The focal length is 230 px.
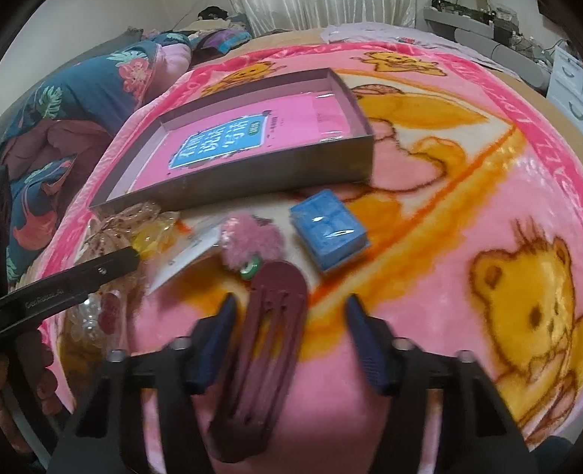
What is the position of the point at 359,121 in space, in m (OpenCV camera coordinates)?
(0.059, -0.101, 0.177)

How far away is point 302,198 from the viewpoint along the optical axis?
0.175 meters

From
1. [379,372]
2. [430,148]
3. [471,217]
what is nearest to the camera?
[379,372]

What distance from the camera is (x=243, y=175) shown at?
16.6 centimetres

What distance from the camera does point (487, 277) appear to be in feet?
0.343

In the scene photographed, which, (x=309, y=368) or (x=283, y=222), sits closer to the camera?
(x=309, y=368)

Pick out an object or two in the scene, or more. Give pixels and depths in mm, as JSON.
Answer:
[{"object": "small blue box", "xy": [329, 230], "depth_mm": 122}, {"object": "long dark red hair clip", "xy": [267, 352], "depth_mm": 102}, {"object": "grey box", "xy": [256, 175], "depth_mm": 167}, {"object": "pink pom-pom", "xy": [249, 239], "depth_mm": 124}]

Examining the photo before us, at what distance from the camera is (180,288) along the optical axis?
14.4 centimetres

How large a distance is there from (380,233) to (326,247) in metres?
0.048

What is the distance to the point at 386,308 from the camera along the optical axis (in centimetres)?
11.2

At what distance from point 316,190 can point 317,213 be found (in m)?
0.052

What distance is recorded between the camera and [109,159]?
375 millimetres

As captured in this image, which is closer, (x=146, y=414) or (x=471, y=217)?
(x=146, y=414)

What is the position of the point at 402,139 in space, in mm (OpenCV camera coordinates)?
(112, -99, 199)

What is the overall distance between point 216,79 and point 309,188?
21.46 inches

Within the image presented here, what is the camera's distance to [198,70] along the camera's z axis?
1.785 feet

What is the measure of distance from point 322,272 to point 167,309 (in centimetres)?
10.7

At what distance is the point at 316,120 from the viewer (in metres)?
0.240
